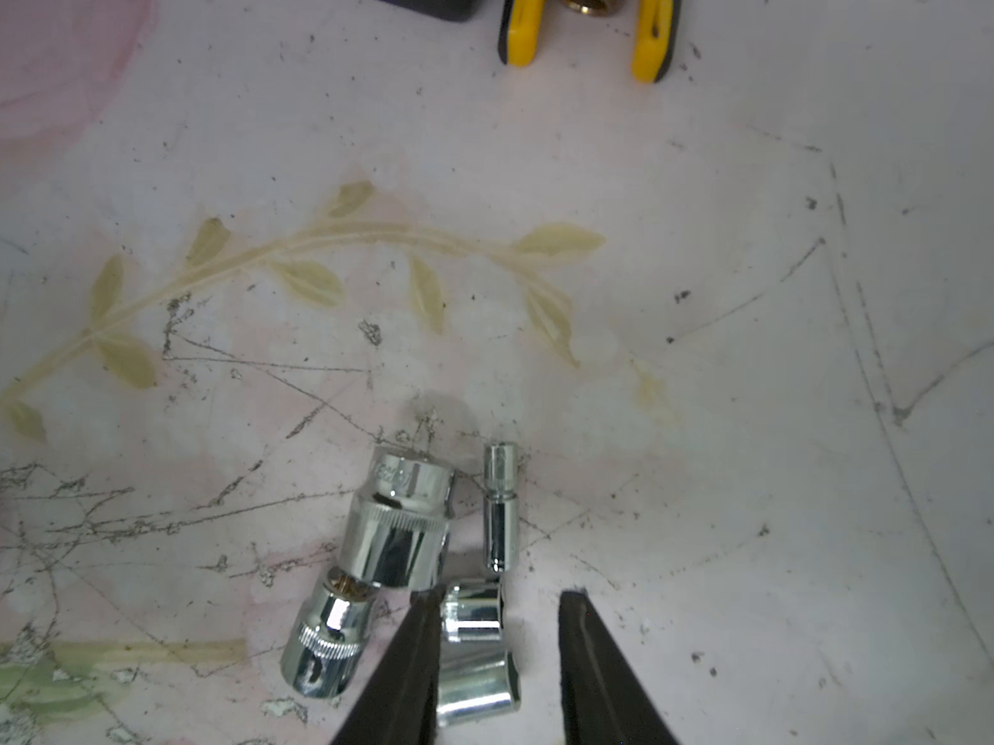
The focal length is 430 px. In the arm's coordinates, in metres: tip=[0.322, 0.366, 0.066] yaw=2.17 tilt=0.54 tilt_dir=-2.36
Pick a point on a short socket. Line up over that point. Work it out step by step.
Short socket: at (472, 620)
Spot straight below the gripper: (512, 551)
Offset right in the picture ≈ -0.011 m
Offset up in the picture ≈ -0.017 m
Picture right, in the arm's axes = (cos(yaw), sin(yaw)) = (cos(2.17), sin(2.17)) = (-0.564, 0.826)
Picture up, in the arm's axes = (-sin(yaw), cos(yaw)) = (-0.826, -0.564)
Move = offset right × picture right + offset up × picture up = -0.011 × (-0.564, 0.826) + (-0.017) × (-0.826, -0.564) = (0.020, 0.001) m
New position = tip + move = (0.322, 0.366) + (0.020, 0.001) = (0.342, 0.367) m
Distance to move = √(0.020² + 0.001²) = 0.02002 m
Lined up already (within 0.02 m)? 0.02002 ≥ 0.02, so no
